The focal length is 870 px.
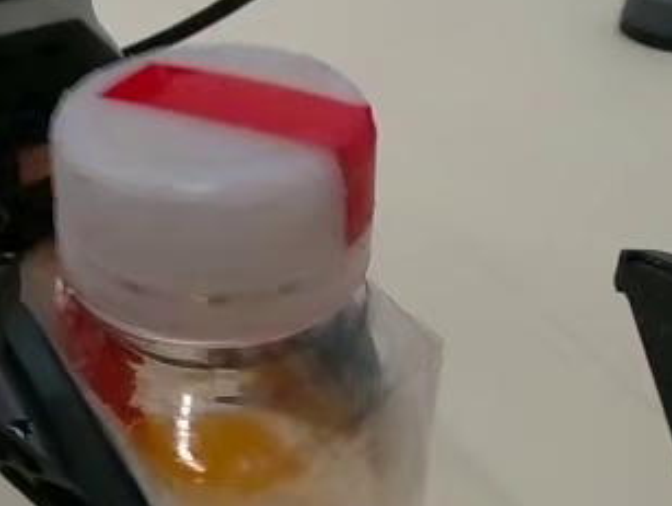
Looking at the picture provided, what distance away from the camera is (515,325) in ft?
1.198

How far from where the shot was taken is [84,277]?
10.6 cm

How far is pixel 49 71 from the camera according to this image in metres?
0.165

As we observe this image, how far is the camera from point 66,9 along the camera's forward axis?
0.558ft

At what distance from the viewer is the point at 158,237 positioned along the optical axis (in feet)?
0.313

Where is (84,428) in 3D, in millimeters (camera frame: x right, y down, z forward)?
(-34, 24, 116)

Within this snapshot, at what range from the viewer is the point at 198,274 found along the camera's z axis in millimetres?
98

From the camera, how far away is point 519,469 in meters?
0.306

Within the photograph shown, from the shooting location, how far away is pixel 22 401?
12.1 cm

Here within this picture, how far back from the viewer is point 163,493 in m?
0.114
